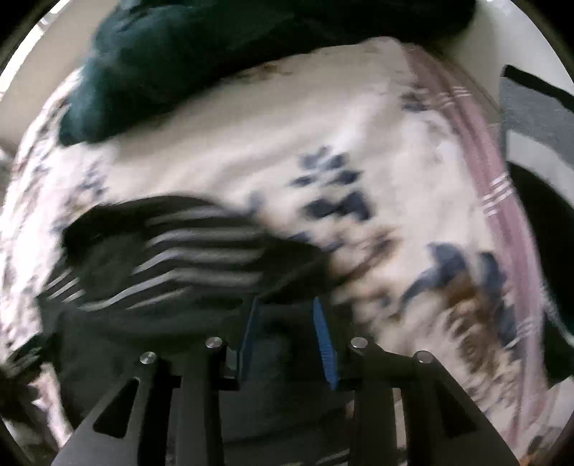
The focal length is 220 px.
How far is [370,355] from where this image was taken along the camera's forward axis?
0.221 feet

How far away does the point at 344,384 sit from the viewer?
0.059 metres

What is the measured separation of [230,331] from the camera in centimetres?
7.9

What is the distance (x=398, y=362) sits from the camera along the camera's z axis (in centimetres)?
6.2

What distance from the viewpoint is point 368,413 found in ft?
0.139

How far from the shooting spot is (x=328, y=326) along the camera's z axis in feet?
0.278

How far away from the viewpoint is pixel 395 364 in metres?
0.061

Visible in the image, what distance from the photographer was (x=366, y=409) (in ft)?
0.145

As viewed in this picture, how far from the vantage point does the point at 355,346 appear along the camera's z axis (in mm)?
72
